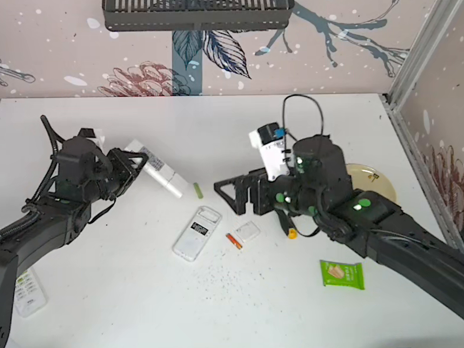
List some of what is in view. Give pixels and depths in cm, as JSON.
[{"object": "white battery cover", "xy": [248, 230], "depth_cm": 98.1}, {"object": "green snack packet", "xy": [333, 274], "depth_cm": 88.9}]
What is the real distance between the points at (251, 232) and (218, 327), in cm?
22.1
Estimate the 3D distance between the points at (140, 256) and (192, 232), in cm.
12.4
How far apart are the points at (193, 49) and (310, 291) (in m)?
0.66
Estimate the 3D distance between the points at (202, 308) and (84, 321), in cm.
23.8
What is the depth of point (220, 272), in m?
0.91
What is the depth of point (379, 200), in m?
0.59
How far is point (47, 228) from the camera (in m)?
0.61
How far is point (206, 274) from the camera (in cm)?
90.3
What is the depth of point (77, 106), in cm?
125.9
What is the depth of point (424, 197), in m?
1.03
